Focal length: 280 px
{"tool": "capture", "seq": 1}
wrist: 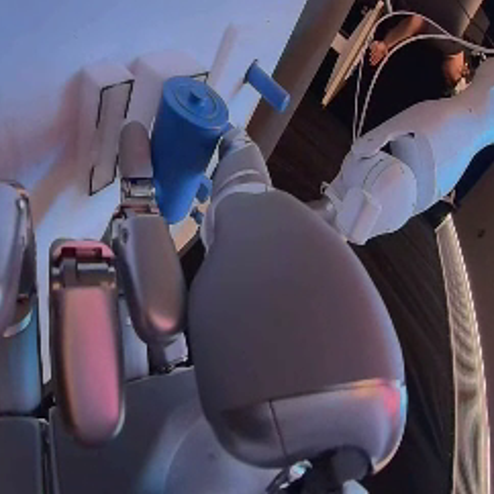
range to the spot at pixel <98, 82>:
8.7 centimetres.
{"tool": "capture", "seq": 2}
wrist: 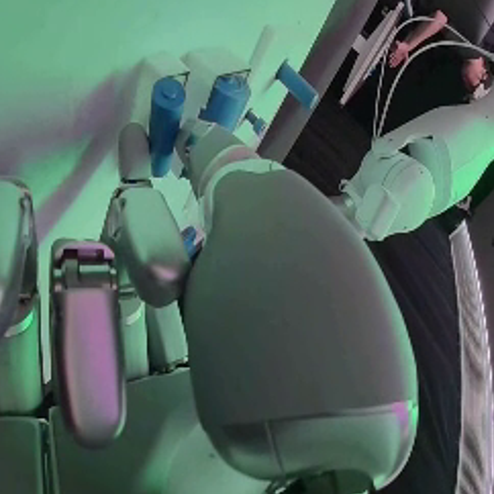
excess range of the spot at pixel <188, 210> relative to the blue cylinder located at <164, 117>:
19.9 centimetres.
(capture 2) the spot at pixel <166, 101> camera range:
10.3 centimetres.
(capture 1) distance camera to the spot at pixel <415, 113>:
33.8 centimetres.
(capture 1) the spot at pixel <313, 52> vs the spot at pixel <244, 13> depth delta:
27.7 centimetres.
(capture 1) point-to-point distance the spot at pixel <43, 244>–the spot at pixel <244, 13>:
18.0 centimetres.
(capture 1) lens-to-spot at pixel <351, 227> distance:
31.4 centimetres.
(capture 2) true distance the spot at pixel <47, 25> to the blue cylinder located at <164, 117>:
5.7 centimetres.
